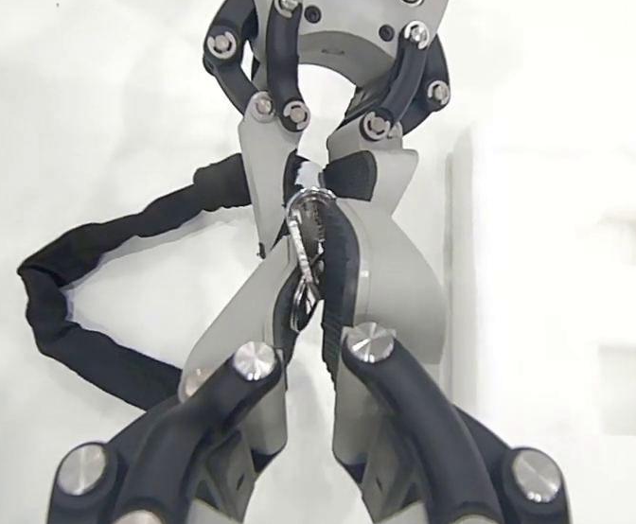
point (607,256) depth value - 27.1 cm
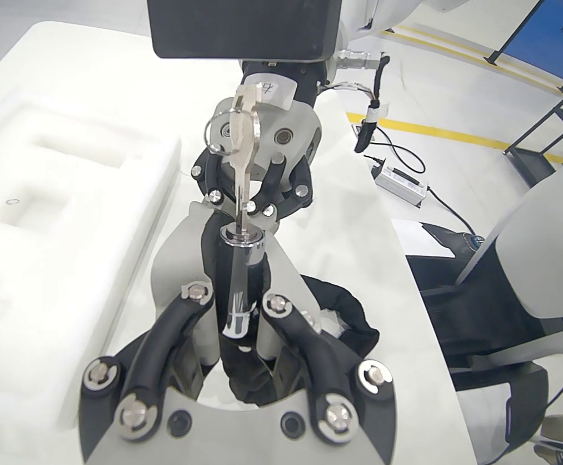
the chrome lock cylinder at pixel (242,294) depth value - 10.4 cm
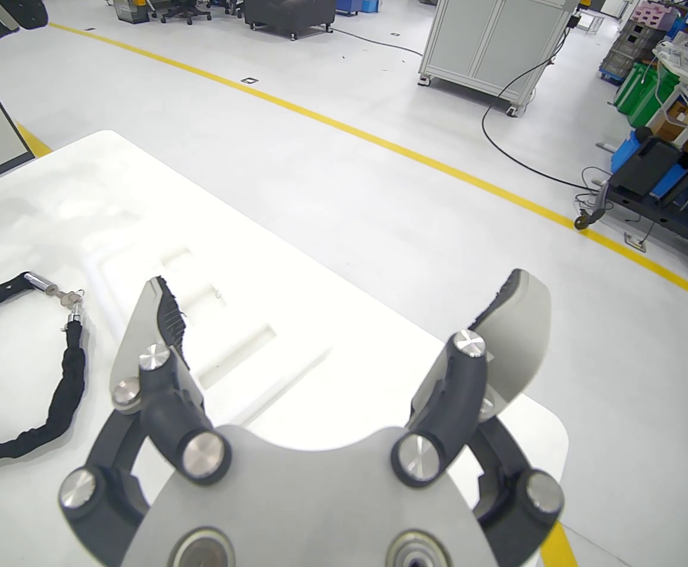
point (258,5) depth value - 283.8 cm
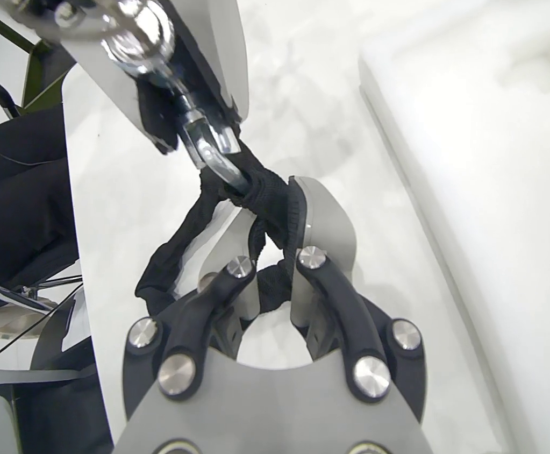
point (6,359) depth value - 91.3 cm
